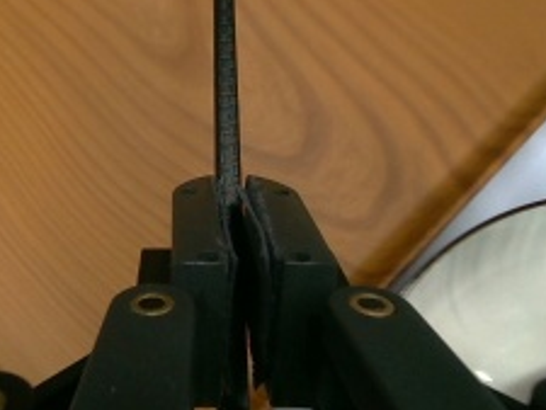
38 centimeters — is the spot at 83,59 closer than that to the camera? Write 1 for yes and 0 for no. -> 1
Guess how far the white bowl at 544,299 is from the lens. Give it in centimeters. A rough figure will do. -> 18 centimeters
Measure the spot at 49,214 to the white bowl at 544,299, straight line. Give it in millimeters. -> 155 millimeters
